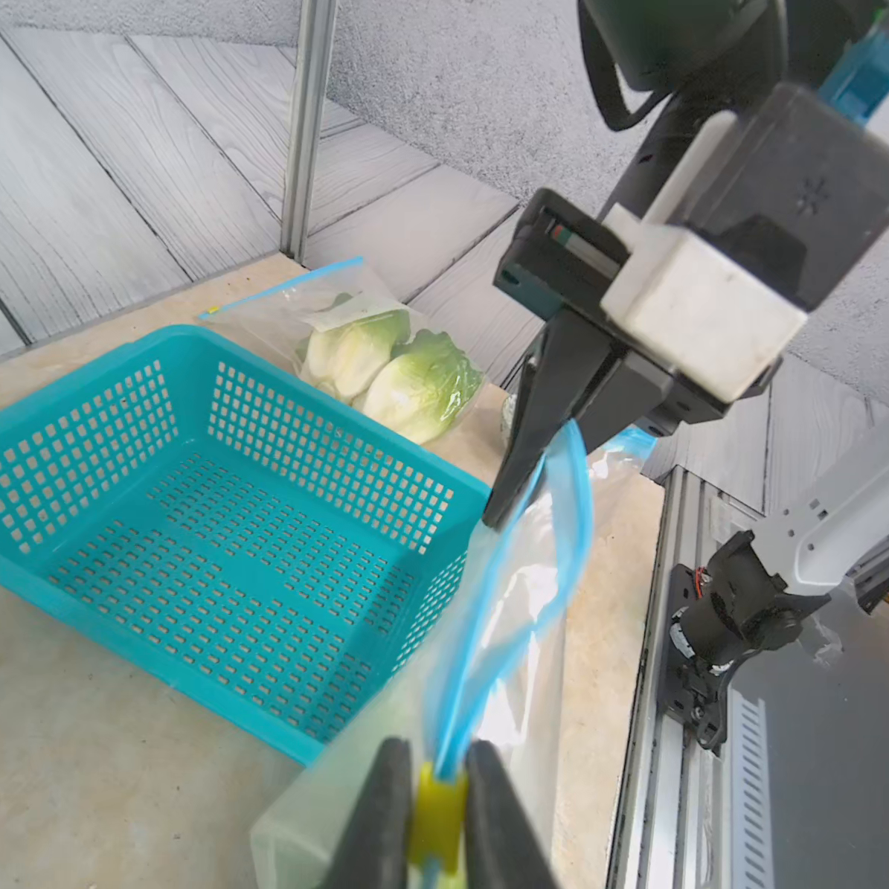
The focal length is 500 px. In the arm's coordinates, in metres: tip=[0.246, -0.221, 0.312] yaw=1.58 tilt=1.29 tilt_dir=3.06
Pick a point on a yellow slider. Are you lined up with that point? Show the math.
Yellow slider: at (437, 801)
Going straight down, the gripper lands at: (424, 755)
Gap right in the picture: about -0.001 m
Gap up in the picture: about -0.010 m
Picture right, in the arm's axes = (cos(yaw), sin(yaw)) = (cos(1.58), sin(1.58)) = (-0.009, 1.000)
Picture up, in the arm's axes = (-sin(yaw), cos(yaw)) = (-1.000, -0.009)
Move = gap right * picture right + gap up * picture up = -0.001 * (-0.009, 1.000) + (-0.010) * (-1.000, -0.009) = (0.010, -0.001) m
Goal = tip + move = (0.246, -0.221) + (0.010, -0.001) = (0.256, -0.222) m
Length of the move = sqrt(0.010^2 + (-0.001)^2) = 0.010 m
Lined up (within 0.02 m)? 0.010 < 0.02, so yes
